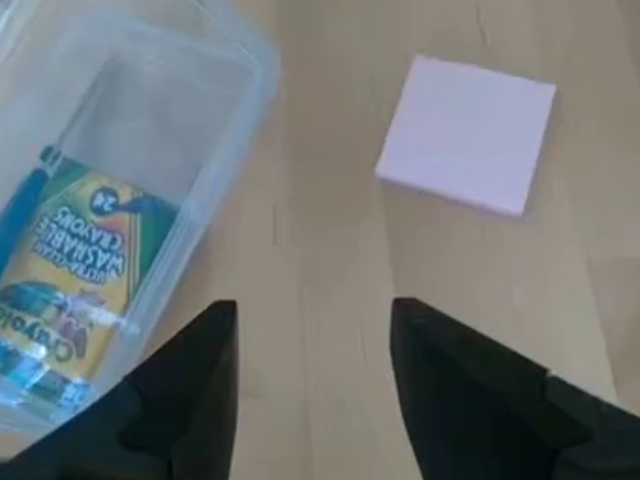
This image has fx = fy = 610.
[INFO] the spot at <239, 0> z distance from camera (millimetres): 376
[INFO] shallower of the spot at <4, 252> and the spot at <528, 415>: spot at <528, 415>
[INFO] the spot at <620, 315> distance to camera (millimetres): 305
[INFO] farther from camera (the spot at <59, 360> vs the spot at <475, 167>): spot at <475, 167>
